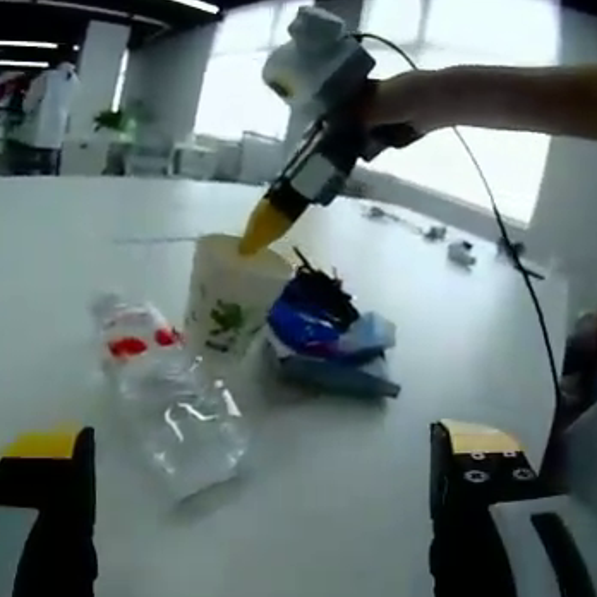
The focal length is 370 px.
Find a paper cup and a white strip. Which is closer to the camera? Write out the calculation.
Paper cup: pixel (234, 289), depth ≈ 24.0 cm
White strip: pixel (213, 7), depth ≈ 359.7 cm
Depths: 24.0 < 359.7
Closer to the camera: paper cup
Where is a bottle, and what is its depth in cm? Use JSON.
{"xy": [184, 417], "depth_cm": 17.4}
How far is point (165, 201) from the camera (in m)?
0.828
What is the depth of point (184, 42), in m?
4.454
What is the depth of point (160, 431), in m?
0.170
